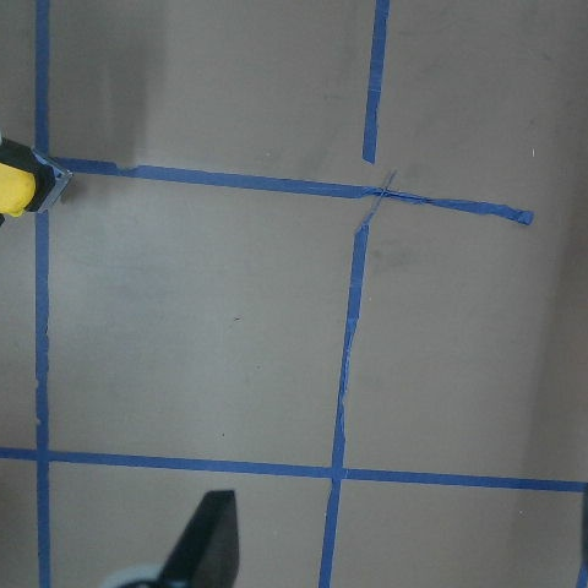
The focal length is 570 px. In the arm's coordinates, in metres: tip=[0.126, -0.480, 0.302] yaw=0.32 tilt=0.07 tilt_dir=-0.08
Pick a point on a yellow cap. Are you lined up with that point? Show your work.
Yellow cap: pixel (3, 189)
Going straight down, the gripper lands at: (355, 317)
Error right in the picture ~ -0.219 m
Error up in the picture ~ 0.103 m
Picture right, in the arm's axes = (cos(yaw), sin(yaw)) = (cos(0.32), sin(0.32)) = (0.949, 0.315)
Picture up, in the arm's axes = (-sin(yaw), cos(yaw)) = (-0.315, 0.949)
Move = error right * picture right + error up * picture up = -0.219 * (0.949, 0.315) + 0.103 * (-0.315, 0.949) = (-0.240, 0.029) m
New position = tip + move = (0.126, -0.480) + (-0.240, 0.029) = (-0.114, -0.451) m
Distance to move = sqrt((-0.240)**2 + 0.029**2) = 0.242 m
Lined up (within 0.02 m)? 0.242 >= 0.02, so no
